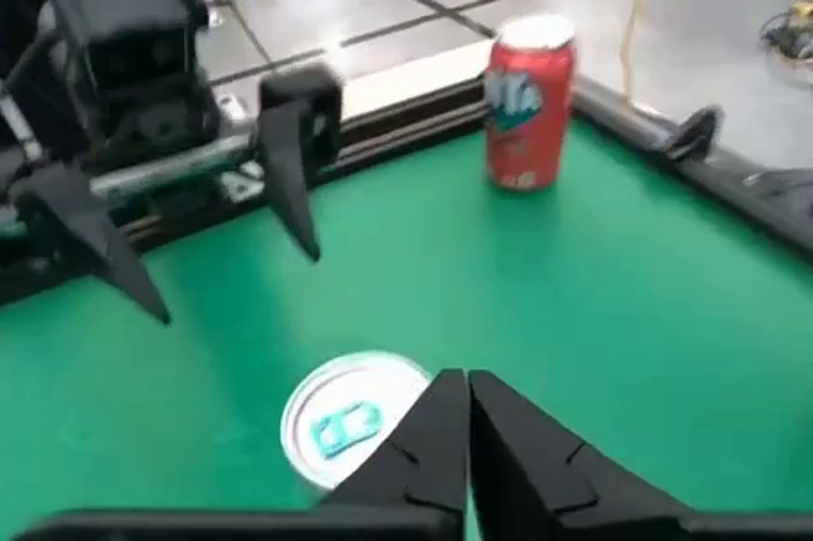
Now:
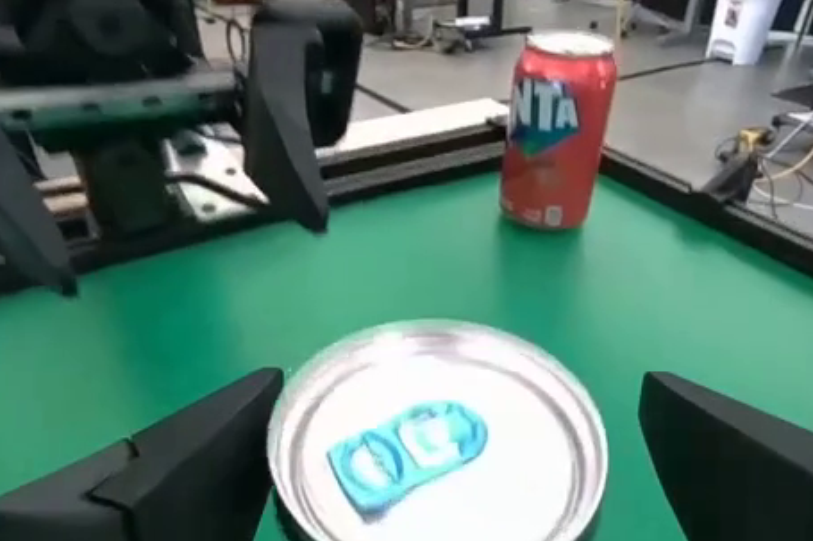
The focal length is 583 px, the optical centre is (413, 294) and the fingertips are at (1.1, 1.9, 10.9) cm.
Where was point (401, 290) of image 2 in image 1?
[400, 257]
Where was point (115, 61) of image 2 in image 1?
[167, 146]
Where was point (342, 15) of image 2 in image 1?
[324, 82]
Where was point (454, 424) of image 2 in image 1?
[368, 413]
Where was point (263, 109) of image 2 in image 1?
[271, 170]
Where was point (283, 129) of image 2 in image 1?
[285, 183]
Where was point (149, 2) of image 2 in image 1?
[189, 101]
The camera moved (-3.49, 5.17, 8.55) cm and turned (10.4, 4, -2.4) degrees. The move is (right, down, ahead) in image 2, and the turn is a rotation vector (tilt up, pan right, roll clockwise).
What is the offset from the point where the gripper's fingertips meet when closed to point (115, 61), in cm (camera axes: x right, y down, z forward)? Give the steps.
Match in image 1: (167, 146)
Lens distortion: small
Corrected for the turn = (167, 146) rotated by (-10.4, -4, 2.4) degrees = (130, 241)
Shift in y = 241 - 61 = 180 px
Pixels from centre = 241 - 294 = -53 px
Depth = (focal length · move down - pixels from centre · move ahead) / shift = (583 · 5.17 - (-53) · 8.55) / 180 = (3014.11 - (-453.15)) / 180 = 3467.26 / 180 = 19.3 cm
Right of the camera ≈ -10.1 cm
Down from the camera ≈ -7.8 cm
From the fingertips = (right, down, depth) - fingertips = (-10.1, -7.8, 19.3) - (1.1, 1.9, 10.9) = (-11.2, -9.7, 8.4) cm
Is that point where the fingertips would close? no
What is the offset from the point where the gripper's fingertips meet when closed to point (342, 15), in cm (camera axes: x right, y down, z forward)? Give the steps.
Match in image 1: (324, 82)
Lens distortion: small
Corrected for the turn = (324, 82) rotated by (-10.4, -4, 2.4) degrees = (294, 190)
Shift in y = 190 - 15 = 175 px
Pixels from centre = 190 - 294 = -104 px
Depth = (focal length · move down - pixels from centre · move ahead) / shift = (583 · 5.17 - (-104) · 8.55) / 175 = (3014.11 - (-889.2)) / 175 = 3903.31 / 175 = 22.3 cm
Right of the camera ≈ -2.8 cm
Down from the camera ≈ -10.8 cm
From the fingertips = (right, down, depth) - fingertips = (-2.8, -10.8, 22.3) - (1.1, 1.9, 10.9) = (-3.9, -12.7, 11.4) cm
Is that point where the fingertips would close? no
